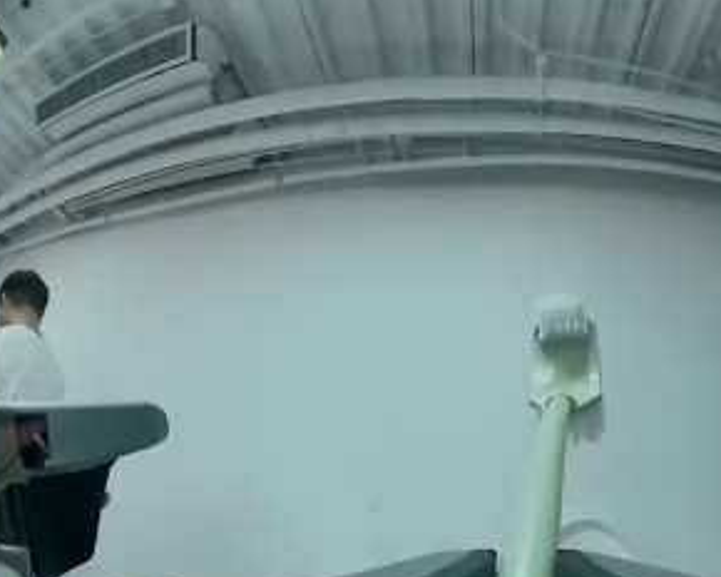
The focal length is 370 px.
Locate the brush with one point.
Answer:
(528,533)

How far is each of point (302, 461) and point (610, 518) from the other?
1.111 m

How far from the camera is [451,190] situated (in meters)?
1.797

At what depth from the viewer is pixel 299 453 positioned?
53.50 inches

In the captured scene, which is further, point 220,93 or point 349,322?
point 220,93

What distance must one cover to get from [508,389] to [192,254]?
173.1 cm

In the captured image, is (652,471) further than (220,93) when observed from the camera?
No

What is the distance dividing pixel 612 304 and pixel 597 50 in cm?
115.8

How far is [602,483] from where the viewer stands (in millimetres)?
928

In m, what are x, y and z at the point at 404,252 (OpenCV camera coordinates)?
(0.182, -0.158, 1.677)

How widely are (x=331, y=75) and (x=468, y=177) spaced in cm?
84.5

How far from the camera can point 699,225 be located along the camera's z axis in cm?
130.0

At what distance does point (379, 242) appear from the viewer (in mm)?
1748

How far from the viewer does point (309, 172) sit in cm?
198.6

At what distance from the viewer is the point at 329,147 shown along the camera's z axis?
2.011 meters

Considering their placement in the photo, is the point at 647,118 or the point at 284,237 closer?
the point at 647,118

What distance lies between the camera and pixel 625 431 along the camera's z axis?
0.987m

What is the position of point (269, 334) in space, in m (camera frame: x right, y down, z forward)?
(-0.383, 0.184, 1.674)
